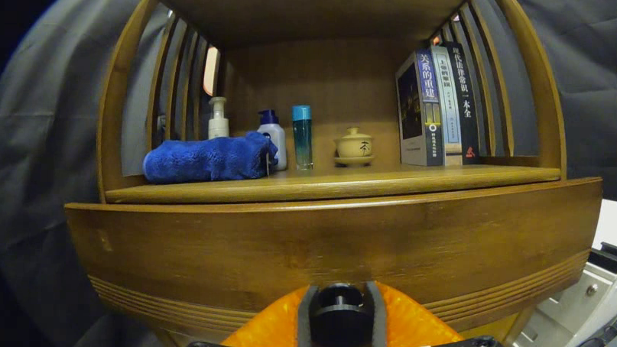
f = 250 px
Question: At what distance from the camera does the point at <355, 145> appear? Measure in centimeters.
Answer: approximately 52.5 centimeters

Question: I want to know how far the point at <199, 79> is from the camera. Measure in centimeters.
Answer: approximately 52.6 centimeters

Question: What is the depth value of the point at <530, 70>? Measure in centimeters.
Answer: approximately 19.9 centimeters

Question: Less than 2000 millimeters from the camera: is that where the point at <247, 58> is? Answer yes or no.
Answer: yes

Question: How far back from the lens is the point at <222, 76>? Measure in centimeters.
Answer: approximately 64.3 centimeters

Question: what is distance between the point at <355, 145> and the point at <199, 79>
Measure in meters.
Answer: approximately 0.413 meters

